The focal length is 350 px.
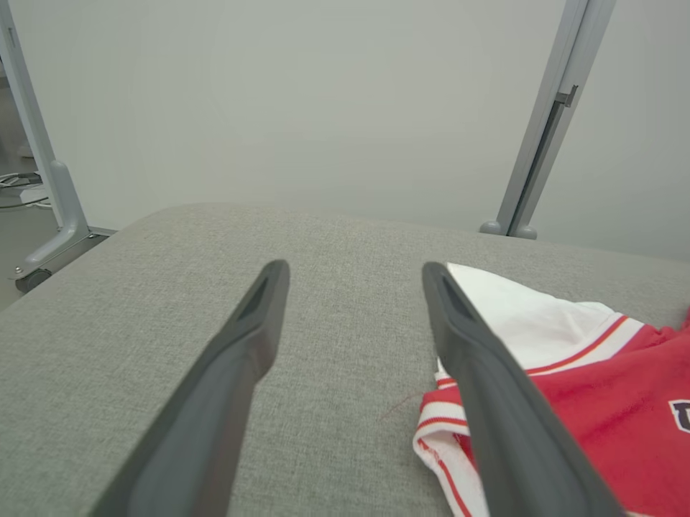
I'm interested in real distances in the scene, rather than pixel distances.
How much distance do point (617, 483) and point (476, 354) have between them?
0.162m

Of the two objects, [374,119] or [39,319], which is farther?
[374,119]

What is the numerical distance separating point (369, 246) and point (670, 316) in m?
0.266

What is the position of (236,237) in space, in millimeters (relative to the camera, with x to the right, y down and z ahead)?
(-110, -21, 362)

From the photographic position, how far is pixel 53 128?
0.799 meters

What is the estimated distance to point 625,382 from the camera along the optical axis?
19.6cm

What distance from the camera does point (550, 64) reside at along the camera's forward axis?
53.2 cm

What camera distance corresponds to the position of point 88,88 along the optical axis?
0.726m

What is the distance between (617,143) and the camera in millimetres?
571

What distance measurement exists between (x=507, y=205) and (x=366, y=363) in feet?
1.858

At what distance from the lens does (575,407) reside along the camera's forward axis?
7.27 inches

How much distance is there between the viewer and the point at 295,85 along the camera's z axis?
634 millimetres

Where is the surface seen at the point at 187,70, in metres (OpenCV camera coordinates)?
(-0.297, -0.354, 0.662)

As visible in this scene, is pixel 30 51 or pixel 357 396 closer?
pixel 357 396

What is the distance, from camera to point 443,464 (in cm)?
16.3

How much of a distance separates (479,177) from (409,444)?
577 mm

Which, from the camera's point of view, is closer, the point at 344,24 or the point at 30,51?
the point at 344,24
